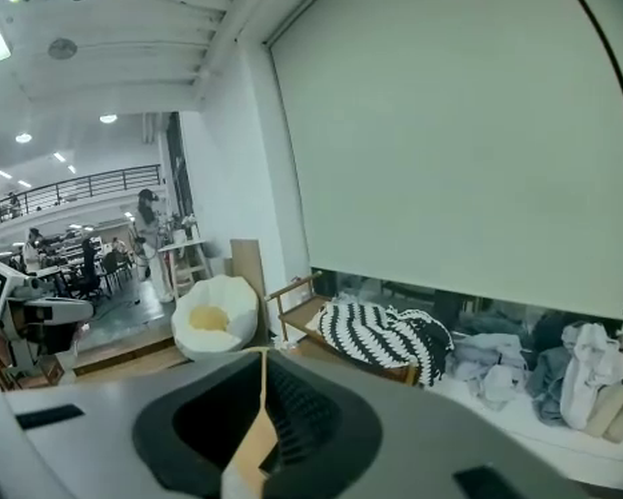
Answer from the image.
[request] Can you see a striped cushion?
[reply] Yes
